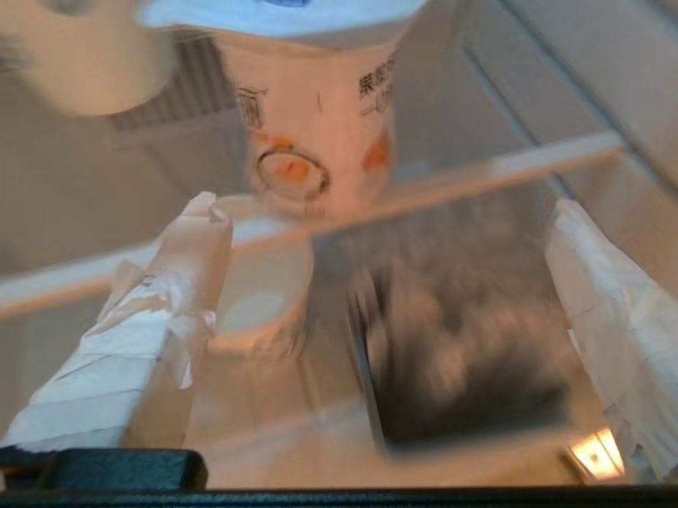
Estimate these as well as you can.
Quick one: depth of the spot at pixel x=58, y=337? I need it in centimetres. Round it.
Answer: 28cm
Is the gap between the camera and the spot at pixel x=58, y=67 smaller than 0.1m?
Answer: no
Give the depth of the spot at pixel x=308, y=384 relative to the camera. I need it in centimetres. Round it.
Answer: 26cm
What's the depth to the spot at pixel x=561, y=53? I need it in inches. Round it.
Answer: 7in
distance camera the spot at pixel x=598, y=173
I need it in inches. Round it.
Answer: 7in
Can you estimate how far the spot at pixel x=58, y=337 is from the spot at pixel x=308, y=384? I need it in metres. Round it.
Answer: 0.16m
